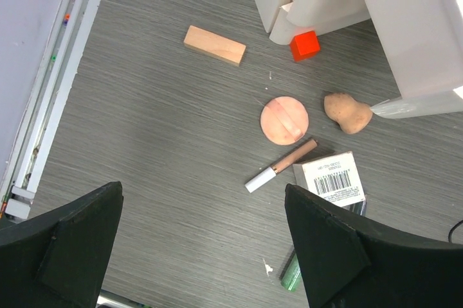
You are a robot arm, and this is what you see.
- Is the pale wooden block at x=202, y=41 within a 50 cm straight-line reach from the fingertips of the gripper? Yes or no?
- yes
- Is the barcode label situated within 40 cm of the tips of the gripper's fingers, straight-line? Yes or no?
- yes
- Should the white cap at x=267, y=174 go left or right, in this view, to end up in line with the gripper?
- left
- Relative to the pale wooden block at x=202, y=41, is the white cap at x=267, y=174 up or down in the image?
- down
